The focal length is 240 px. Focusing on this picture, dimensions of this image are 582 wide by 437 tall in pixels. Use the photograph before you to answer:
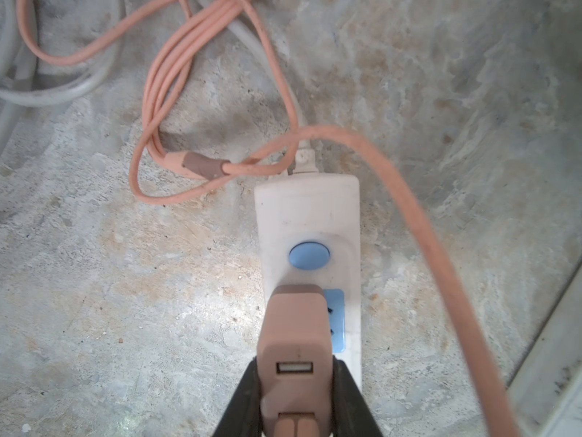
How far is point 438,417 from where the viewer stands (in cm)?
16.0

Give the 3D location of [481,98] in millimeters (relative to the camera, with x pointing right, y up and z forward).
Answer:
(103, 60, 132)

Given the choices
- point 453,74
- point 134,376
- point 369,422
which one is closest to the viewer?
point 369,422

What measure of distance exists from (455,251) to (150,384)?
0.747 ft

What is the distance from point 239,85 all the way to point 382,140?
8.6 cm

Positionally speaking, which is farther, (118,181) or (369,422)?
(118,181)

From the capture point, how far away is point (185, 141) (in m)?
0.15

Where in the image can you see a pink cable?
[434,241]

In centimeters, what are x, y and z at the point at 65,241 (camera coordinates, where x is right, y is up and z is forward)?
(-15.0, -1.5, 16.9)

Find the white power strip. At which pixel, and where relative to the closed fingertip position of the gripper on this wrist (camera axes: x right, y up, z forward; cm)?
[307,212], offset (0.3, 5.8, 1.9)

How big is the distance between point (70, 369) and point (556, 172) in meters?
0.34

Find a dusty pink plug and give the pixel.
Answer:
(291, 333)

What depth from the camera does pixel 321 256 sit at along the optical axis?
0.11m

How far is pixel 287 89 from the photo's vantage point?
13.9 cm

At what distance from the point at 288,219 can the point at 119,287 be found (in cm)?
13.7

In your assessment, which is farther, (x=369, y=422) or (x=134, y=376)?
(x=134, y=376)

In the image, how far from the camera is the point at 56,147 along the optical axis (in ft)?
0.53

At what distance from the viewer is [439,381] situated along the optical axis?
0.513ft

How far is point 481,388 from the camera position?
0.189 ft

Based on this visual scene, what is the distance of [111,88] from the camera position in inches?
5.97
